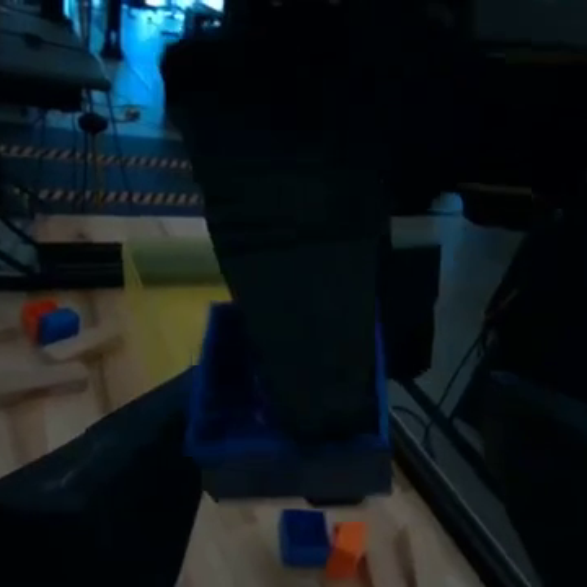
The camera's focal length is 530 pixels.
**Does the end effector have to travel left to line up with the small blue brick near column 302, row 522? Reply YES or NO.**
YES

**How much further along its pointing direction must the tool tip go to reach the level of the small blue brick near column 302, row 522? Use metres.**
0.208 m

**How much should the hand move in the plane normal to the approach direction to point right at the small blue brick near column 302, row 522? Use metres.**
0.011 m left, 0.234 m down

